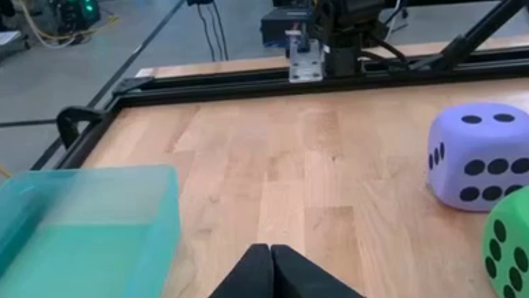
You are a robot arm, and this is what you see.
The TCP, moving up or down in the tool frame to center on the teal tray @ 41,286, needs to go 17.8 centimeters down.
From the fingertips, the distance to the purple die comes to 33.8 centimeters.
For the fingers to line up with the teal tray, the hand should shift 18.5 centimeters left.
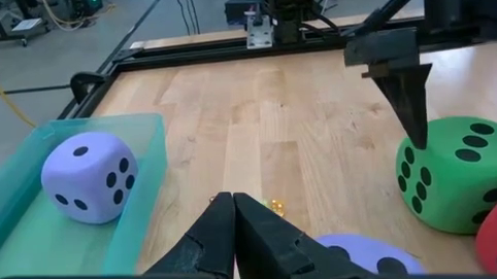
The TCP, moving up or down in the tool frame to center on the teal tray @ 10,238, needs to go 17.8 centimeters down.
From the fingertips, the distance to the purple die @ 91,167 comes to 26.0 centimeters.
For the fingers to line up with the teal tray, the hand should shift 23.2 centimeters left.
